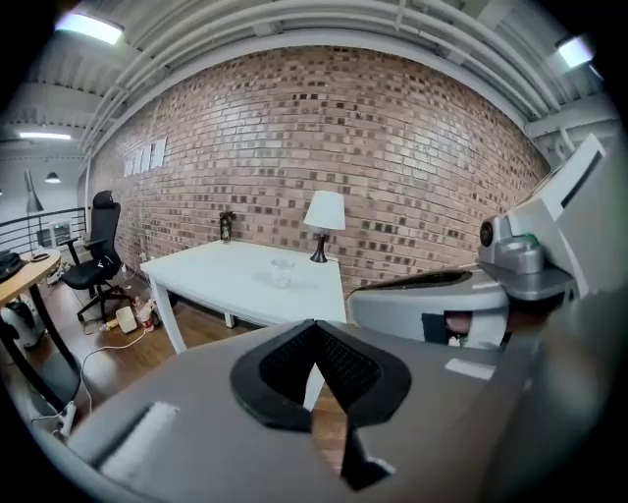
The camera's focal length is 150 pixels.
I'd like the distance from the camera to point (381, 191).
81.0cm
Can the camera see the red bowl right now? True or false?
false
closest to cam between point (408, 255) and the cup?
the cup
